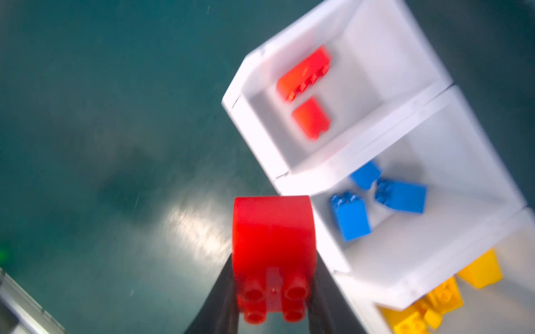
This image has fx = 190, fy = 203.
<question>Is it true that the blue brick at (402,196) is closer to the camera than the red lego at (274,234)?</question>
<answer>No</answer>
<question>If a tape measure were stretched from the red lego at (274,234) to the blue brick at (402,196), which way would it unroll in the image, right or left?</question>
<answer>Right</answer>
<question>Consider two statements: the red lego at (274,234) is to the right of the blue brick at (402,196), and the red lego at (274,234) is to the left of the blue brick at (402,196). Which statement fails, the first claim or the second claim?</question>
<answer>The first claim</answer>
